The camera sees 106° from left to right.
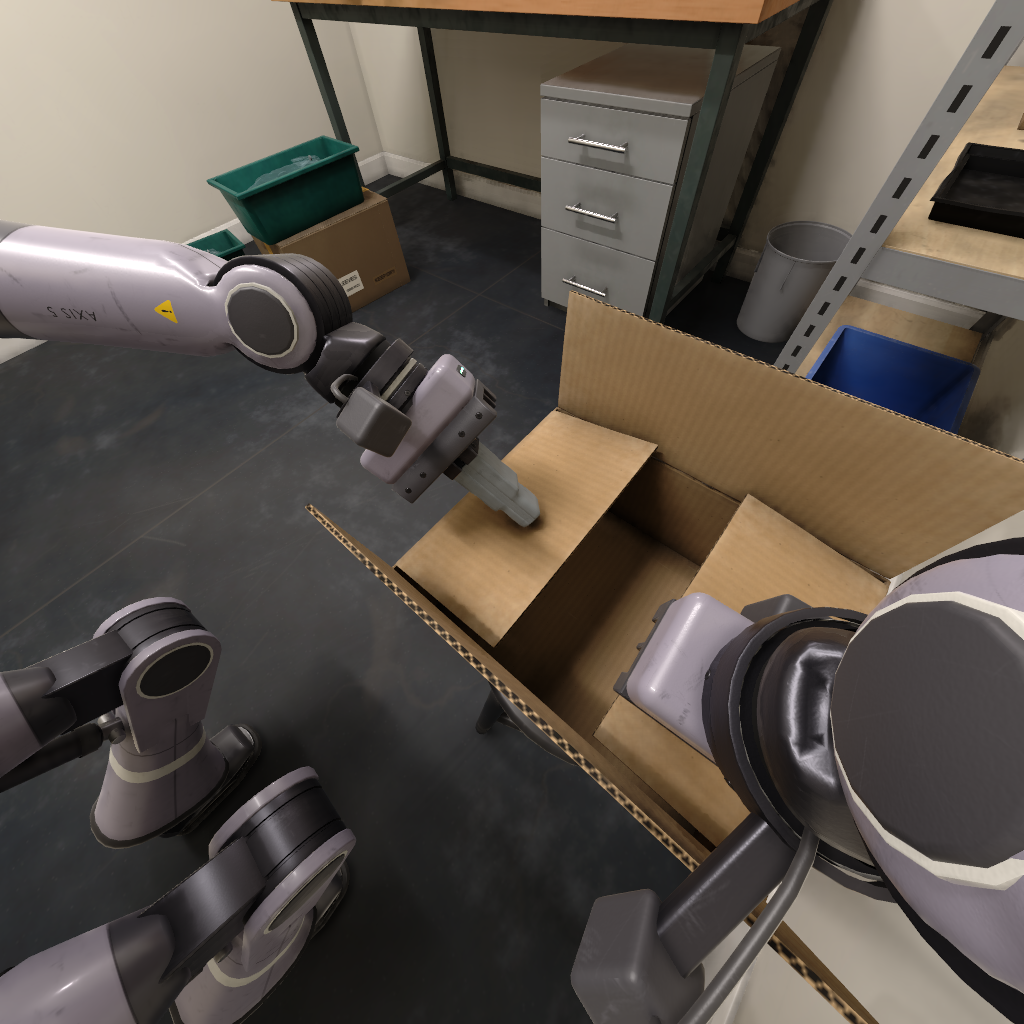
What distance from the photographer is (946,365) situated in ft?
2.813

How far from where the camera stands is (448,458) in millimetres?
274

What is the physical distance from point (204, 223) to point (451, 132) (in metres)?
1.265

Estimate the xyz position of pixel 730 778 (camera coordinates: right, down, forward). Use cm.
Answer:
(6.3, 7.6, 11.1)

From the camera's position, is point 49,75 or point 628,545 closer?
point 628,545

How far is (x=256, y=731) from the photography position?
31.83 inches

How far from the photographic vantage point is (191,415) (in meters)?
1.330

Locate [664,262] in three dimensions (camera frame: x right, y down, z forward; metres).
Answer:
(0.426, -0.697, 1.076)

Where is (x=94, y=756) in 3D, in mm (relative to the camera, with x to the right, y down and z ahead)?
(-873, 512, 806)

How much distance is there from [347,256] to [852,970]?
2.030 metres

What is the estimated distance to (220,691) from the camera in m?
0.855

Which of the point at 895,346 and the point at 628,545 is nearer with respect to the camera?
the point at 628,545

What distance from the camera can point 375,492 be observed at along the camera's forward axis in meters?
1.106

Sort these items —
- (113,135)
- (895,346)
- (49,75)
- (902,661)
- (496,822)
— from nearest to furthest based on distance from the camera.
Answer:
1. (902,661)
2. (496,822)
3. (895,346)
4. (49,75)
5. (113,135)

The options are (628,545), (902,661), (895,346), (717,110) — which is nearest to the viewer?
(902,661)

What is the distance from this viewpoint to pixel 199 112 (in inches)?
64.43

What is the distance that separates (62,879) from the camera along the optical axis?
70.5 centimetres

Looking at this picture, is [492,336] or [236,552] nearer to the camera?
[236,552]

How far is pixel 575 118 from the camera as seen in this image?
99.8 centimetres

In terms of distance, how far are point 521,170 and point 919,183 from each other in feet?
6.073

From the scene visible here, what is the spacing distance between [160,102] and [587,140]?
72.31 inches

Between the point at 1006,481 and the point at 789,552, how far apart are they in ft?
0.384

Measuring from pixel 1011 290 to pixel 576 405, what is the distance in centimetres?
57.0
